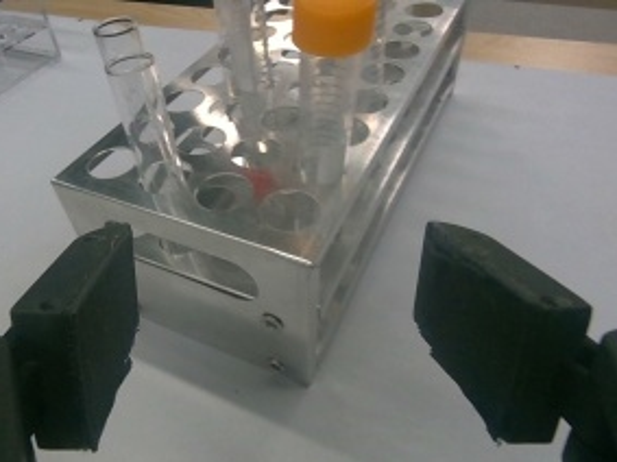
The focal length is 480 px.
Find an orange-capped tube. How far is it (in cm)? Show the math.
Pixel: (332, 22)
Edges: (293, 28), (373, 28)
Apparent size = 373 - 293 = 80 px
Physical size ≈ 2.0 cm
Distance from the camera = focal length × physical size / apparent size = 480 × 2.0 / 80 = 12.0 cm
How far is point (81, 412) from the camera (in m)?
0.073
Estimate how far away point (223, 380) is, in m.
0.193
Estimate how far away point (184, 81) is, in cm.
21.2
